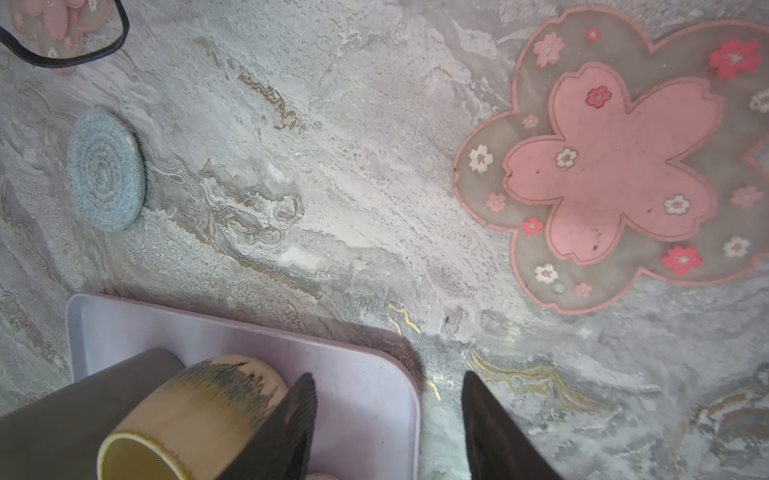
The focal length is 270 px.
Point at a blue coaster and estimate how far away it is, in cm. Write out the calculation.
Position in the image: (105, 164)
Endpoints: (86, 113), (125, 228)
Span in the image = sqrt((125 - 86)^2 + (228 - 113)^2) = 121 px
Actual span: about 10.9 cm
Depth = focal length * actual span / span in the image = 270 * 10.9 / 121 = 24.3 cm
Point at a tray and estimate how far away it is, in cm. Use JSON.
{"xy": [367, 424], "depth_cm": 20.5}
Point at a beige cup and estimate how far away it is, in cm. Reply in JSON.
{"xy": [185, 432], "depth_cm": 14.7}
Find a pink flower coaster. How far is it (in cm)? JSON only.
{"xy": [618, 159], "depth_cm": 14.6}
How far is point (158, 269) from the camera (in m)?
0.261
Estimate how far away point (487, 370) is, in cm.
17.9
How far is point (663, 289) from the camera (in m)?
0.146
